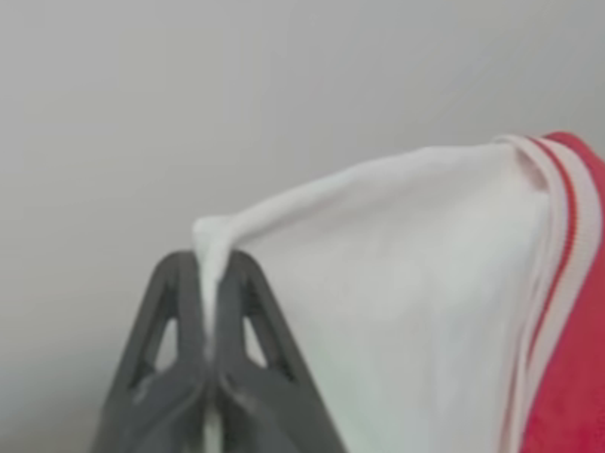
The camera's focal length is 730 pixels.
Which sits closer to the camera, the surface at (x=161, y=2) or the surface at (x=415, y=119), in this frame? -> The surface at (x=161, y=2)
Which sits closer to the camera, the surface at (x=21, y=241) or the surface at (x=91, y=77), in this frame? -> The surface at (x=91, y=77)
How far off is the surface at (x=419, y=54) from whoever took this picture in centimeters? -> About 53.2 centimeters
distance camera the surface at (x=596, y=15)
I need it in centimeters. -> About 54.0 centimeters
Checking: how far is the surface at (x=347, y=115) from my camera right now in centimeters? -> About 55.7 centimeters
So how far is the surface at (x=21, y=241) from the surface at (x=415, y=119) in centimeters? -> About 32.3 centimeters
